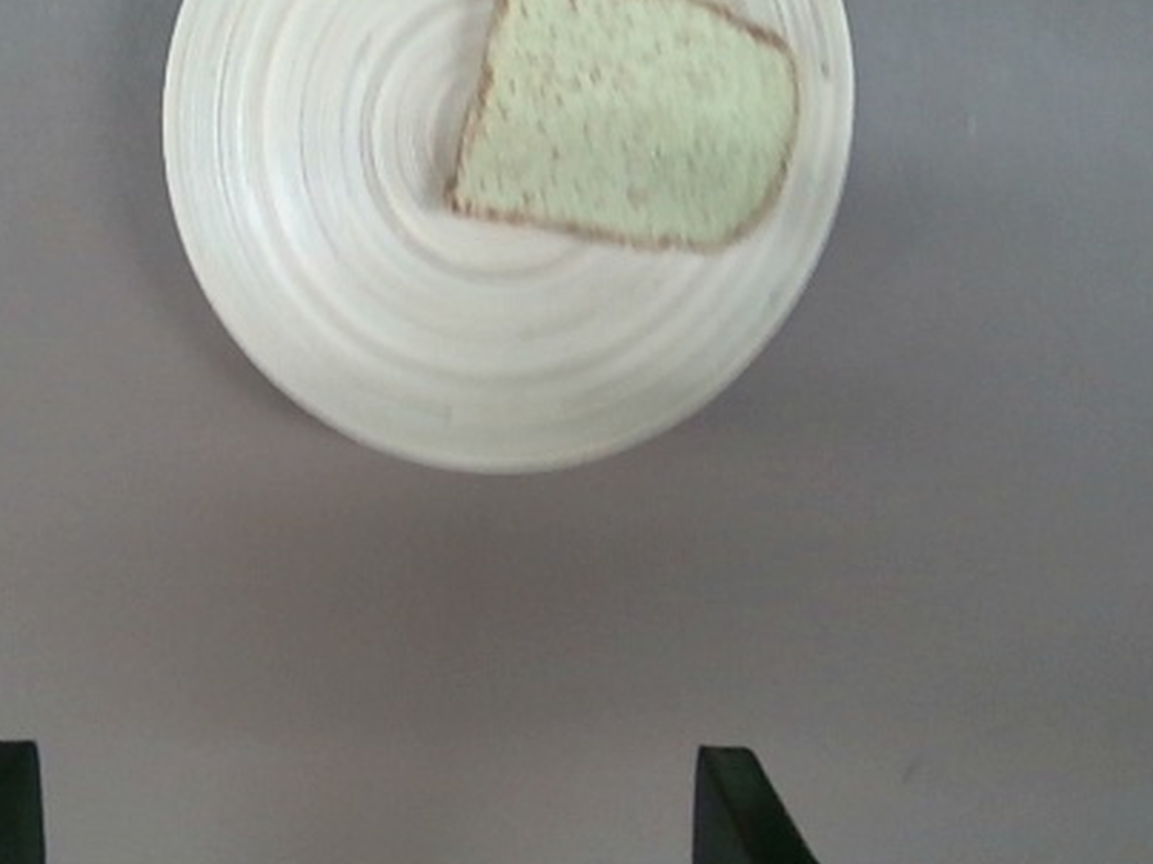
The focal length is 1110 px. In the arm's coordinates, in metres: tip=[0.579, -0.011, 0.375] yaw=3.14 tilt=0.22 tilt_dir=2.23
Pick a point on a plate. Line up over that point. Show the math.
Plate: at (347, 213)
Spot straight below the gripper: (305, 332)
Gap right in the picture ~ 0.022 m
Gap up in the picture ~ 0.051 m
Picture right, in the arm's axes = (cos(yaw), sin(yaw)) = (cos(3.14), sin(3.14)) = (-1.000, 0.002)
Picture up, in the arm's axes = (-sin(yaw), cos(yaw)) = (-0.002, -1.000)
Move = gap right * picture right + gap up * picture up = 0.022 * (-1.000, 0.002) + 0.051 * (-0.002, -1.000) = (-0.022, -0.051) m
Goal = tip + move = (0.579, -0.011) + (-0.022, -0.051) = (0.557, -0.062) m
Distance to move = sqrt((-0.022)**2 + (-0.051)**2) = 0.056 m
Lined up to begin with (within 0.02 m)? 0.056 >= 0.02, so no
